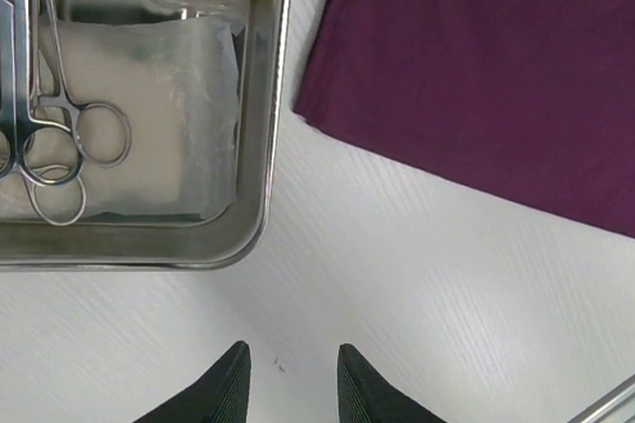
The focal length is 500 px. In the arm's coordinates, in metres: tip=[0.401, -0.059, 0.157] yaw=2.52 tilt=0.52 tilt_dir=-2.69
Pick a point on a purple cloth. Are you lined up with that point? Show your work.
Purple cloth: at (541, 91)
Going straight down, the gripper lands at: (237, 250)
Error right in the image ≈ 0.196 m
Error up in the image ≈ 0.069 m
Image right, in the arm's axes = (cos(yaw), sin(yaw)) = (cos(2.52), sin(2.52)) = (-0.813, 0.582)
Image up, in the arm's axes = (-sin(yaw), cos(yaw)) = (-0.582, -0.813)
Move = error right × image right + error up × image up = 0.196 × (-0.813, 0.582) + 0.069 × (-0.582, -0.813) = (-0.200, 0.058) m
Target = tip + move = (0.401, -0.059) + (-0.200, 0.058) = (0.201, -0.001) m
Length of the move = √((-0.200)² + 0.058²) = 0.208 m
Lined up (within 0.02 m)? 0.208 ≥ 0.02, so no
